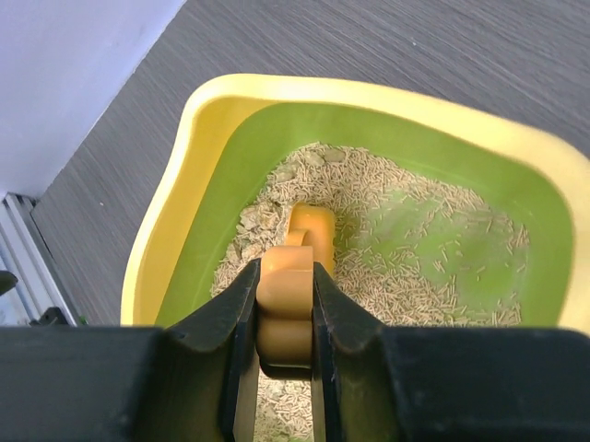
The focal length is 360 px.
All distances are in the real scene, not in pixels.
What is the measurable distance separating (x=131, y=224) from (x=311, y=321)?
0.384 m

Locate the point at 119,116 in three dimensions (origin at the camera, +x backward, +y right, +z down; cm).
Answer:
(-47.0, -22.3, -14.2)

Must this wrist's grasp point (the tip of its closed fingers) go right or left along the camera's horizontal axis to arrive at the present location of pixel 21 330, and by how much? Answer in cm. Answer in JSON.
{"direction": "left", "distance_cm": 2.3}

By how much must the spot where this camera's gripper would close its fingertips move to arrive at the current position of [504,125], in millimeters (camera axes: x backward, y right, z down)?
(-6, 95, -61)

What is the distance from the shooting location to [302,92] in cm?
19.9

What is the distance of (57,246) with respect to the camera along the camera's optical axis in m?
0.486

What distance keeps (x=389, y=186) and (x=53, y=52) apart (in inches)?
17.54

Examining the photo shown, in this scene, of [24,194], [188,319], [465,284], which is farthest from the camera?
[24,194]

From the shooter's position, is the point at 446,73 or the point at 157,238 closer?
the point at 157,238

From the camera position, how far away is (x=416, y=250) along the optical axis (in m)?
0.290

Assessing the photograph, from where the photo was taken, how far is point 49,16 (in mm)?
422

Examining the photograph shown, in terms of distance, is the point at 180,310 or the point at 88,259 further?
the point at 88,259

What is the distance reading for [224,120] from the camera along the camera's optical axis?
0.825ft

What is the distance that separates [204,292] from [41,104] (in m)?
0.372

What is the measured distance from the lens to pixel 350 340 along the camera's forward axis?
7.1cm

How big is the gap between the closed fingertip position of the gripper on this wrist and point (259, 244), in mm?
188

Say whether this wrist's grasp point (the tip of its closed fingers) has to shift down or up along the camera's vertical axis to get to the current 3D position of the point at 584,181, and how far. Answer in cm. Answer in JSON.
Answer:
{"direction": "up", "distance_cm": 3.4}

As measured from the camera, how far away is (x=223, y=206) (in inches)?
12.56

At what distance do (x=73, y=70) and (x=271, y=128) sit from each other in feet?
1.138

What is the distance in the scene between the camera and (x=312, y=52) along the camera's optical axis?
0.365m

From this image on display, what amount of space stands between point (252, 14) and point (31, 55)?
276 mm

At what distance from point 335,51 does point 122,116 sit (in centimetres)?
28.8

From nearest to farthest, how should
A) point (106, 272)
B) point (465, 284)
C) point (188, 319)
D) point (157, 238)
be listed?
point (188, 319) < point (157, 238) < point (465, 284) < point (106, 272)

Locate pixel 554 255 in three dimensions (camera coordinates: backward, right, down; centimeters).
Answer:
(-23.9, 17.6, 2.0)

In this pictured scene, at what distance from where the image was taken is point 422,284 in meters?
0.286

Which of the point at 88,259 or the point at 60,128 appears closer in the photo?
the point at 88,259

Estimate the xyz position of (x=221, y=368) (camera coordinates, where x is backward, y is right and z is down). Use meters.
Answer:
(-0.061, -0.012, 0.024)
